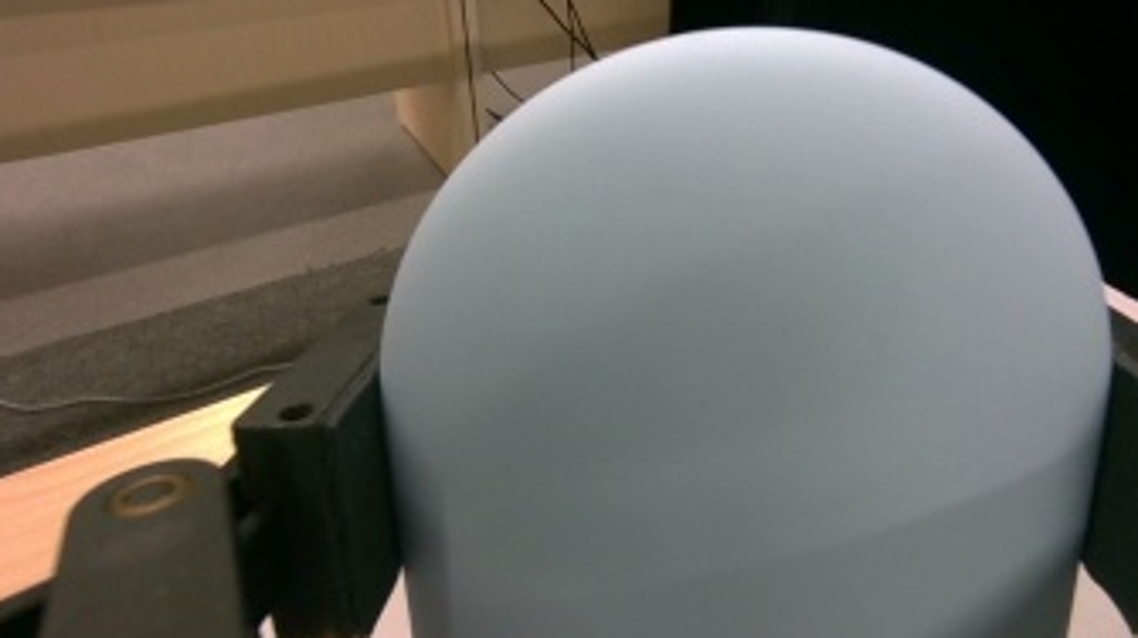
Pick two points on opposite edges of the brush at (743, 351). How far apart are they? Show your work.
Physical size ≈ 7.7 cm
Opposite edges: (382, 351), (1109, 351)
Size in the image = 1109 - 382 = 727 px
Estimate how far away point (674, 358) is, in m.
0.07
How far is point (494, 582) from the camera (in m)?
0.07
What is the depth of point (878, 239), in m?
0.07
